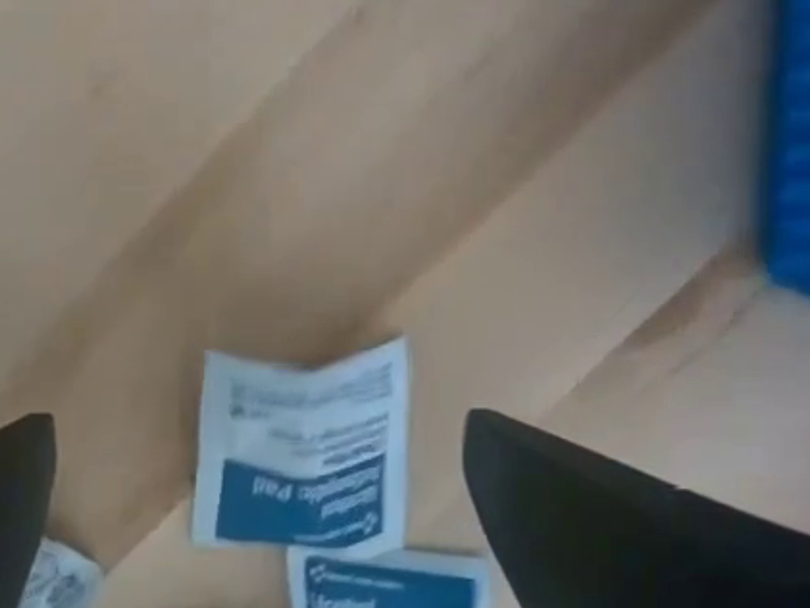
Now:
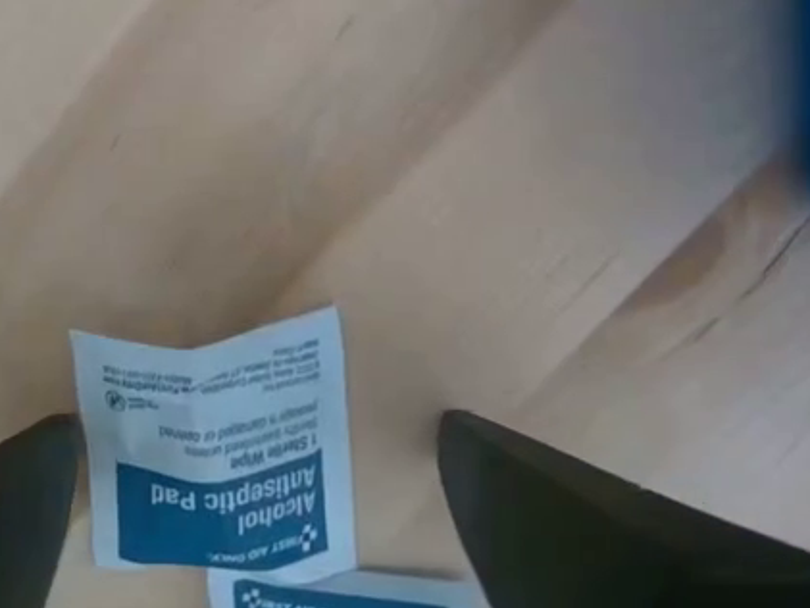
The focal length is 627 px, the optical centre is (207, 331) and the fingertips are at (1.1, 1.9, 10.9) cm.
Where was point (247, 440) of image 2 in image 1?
[337, 443]
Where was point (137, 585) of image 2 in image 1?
[229, 561]
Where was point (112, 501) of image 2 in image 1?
[216, 491]
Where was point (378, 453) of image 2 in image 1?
[427, 455]
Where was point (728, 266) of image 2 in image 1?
[702, 317]
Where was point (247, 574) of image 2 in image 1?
[319, 551]
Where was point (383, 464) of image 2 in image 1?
[431, 464]
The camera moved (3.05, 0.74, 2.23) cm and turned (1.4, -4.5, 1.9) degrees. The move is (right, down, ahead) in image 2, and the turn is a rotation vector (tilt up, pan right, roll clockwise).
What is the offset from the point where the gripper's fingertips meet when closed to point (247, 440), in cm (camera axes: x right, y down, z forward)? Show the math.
Same point in image 1: (337, 443)
Lens distortion: small
With the camera's turn undone = (337, 443) rotated by (-1.4, 4.5, -1.9) degrees = (394, 456)
Parallax in x = 394 - 247 = 147 px
Pixels from centre = 394 - 207 = 187 px
Depth = (focal length × move right - pixels from centre × move ahead) / parallax = (627 × 3.05 - 187 × 2.23) / 147 = (1912.35 - 417.01) / 147 = 1495.34 / 147 = 10.2 cm
Right of the camera = (x - centre x) × depth / focal length = (247 - 207) × 10.2 / 627 = 0.7 cm
Down from the camera = (y - centre y) × depth / focal length = (440 - 331) × 10.2 / 627 = 1.8 cm
Offset = (right, down, depth) - fingertips = (0.7, 1.8, 10.2) - (1.1, 1.9, 10.9) = (-0.4, -0.1, -0.7) cm
If I closed now, would that point be between the fingertips? yes
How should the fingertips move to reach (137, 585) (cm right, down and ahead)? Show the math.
Same point in image 1: (229, 561)
Lens distortion: small
With the camera's turn undone = (229, 561) rotated by (-1.4, 4.5, -1.9) degrees = (287, 578)
Parallax in x = 287 - 137 = 150 px
Pixels from centre = 287 - 207 = 80 px
Depth = (focal length × move right - pixels from centre × move ahead) / parallax = (627 × 3.05 - 80 × 2.23) / 150 = (1912.35 - 178.4) / 150 = 1733.95 / 150 = 11.6 cm
Right of the camera = (x - centre x) × depth / focal length = (137 - 207) × 11.6 / 627 = -1.3 cm
Down from the camera = (y - centre y) × depth / focal length = (585 - 331) × 11.6 / 627 = 4.7 cm
Offset = (right, down, depth) - fingertips = (-1.3, 4.7, 11.6) - (1.1, 1.9, 10.9) = (-2.4, 2.8, 0.7) cm
If I closed now, would that point be between the fingertips? no
